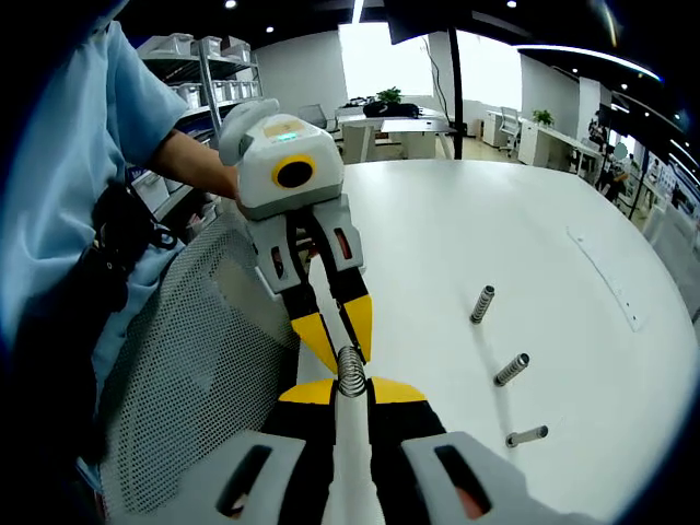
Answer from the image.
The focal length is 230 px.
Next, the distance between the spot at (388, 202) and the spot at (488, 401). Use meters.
0.422
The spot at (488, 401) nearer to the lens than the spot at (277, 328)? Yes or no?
yes
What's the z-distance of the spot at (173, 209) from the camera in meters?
1.167
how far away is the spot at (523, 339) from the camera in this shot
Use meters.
0.224
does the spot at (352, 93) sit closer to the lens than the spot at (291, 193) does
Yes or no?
no
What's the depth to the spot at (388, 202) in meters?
0.487
